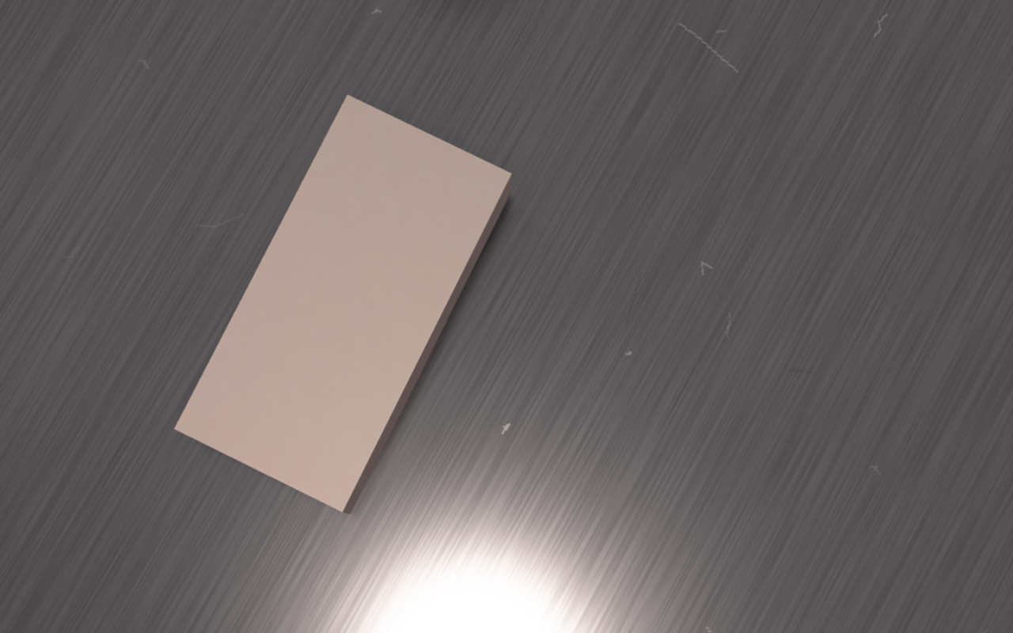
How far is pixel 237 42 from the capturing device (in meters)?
0.49

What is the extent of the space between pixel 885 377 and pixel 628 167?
9.5 centimetres

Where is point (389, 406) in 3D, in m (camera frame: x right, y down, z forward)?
(-0.031, 0.024, 0.448)

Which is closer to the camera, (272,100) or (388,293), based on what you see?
(388,293)

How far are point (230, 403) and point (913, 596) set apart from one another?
0.20 m

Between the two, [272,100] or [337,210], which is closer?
[337,210]

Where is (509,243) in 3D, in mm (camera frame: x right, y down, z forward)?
(1, -21, 480)

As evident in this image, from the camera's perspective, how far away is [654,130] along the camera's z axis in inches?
19.11

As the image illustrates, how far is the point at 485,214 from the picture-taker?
45.5 centimetres

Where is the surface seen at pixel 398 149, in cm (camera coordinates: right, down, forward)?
(-3.0, -4.6, 45.8)

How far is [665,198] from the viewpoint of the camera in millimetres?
483

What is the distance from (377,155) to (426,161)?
0.044 ft

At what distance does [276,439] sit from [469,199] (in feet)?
0.27

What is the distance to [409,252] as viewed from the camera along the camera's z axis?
17.86 inches

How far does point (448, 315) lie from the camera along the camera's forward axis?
47.3cm

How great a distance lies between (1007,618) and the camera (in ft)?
1.53

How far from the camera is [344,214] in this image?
455 millimetres

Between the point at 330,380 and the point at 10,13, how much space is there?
14.9cm

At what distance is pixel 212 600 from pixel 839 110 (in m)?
0.23

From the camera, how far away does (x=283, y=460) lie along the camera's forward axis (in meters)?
0.45
